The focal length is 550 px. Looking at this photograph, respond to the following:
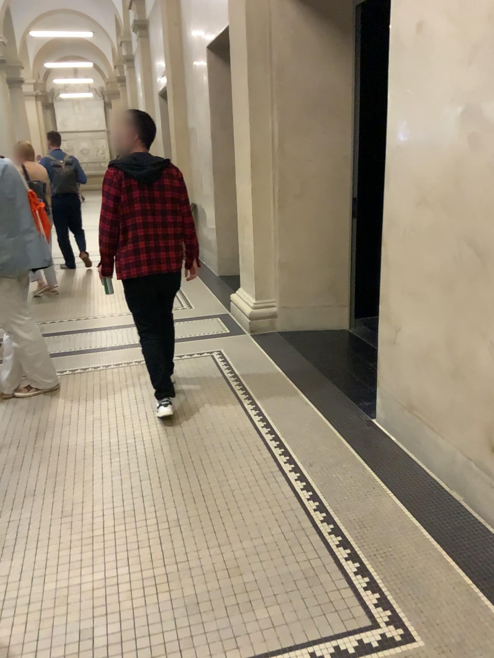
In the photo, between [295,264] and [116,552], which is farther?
[295,264]

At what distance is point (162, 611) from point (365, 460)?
1.29 meters

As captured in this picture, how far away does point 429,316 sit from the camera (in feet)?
8.16

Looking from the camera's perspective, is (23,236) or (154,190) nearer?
(154,190)

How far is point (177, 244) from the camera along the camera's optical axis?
10.6 ft

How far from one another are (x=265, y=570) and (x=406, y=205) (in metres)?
1.71

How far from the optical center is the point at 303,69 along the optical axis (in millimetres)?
4191

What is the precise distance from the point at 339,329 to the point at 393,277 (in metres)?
2.03

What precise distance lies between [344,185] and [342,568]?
3.21 m

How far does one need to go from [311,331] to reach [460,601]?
9.82 ft

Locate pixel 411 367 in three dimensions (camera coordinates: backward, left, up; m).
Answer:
(-2.70, -0.80, -0.20)

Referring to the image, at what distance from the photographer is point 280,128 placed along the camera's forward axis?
433cm

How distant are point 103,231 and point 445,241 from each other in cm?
188

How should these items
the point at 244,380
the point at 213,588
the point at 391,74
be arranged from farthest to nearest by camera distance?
the point at 244,380 > the point at 391,74 > the point at 213,588

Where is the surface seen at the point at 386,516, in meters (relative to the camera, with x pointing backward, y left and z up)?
(-2.33, -0.58, -0.80)

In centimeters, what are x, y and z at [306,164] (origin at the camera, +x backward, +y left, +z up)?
(-440, -47, 130)

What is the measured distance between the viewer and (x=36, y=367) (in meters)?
3.66

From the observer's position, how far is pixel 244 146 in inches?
176

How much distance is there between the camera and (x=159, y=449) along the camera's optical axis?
294 cm

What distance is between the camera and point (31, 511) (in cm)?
247

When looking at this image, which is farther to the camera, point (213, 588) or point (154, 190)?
point (154, 190)

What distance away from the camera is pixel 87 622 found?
6.10 ft

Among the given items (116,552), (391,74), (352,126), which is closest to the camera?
(116,552)
